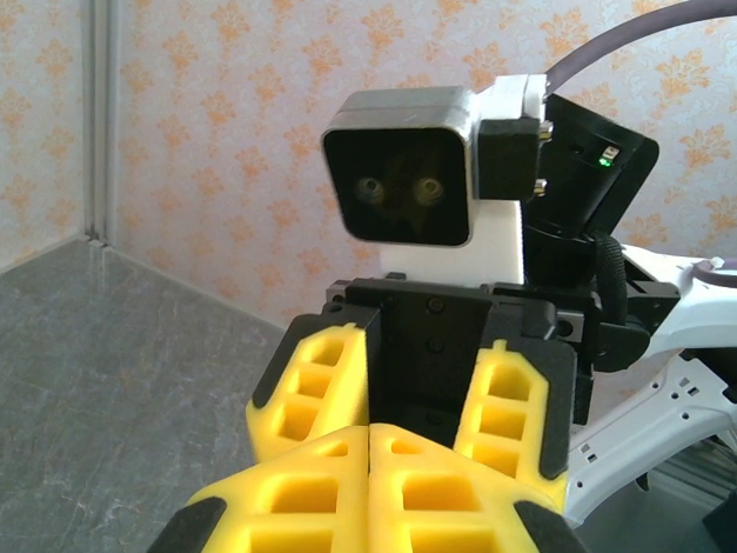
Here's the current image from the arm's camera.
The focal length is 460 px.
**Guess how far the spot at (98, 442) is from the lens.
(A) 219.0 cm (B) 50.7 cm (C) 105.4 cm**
B

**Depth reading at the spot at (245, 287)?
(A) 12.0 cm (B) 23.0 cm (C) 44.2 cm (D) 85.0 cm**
D

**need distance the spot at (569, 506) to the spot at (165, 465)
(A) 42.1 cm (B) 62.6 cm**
A

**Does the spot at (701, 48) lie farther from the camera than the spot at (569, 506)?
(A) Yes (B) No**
A

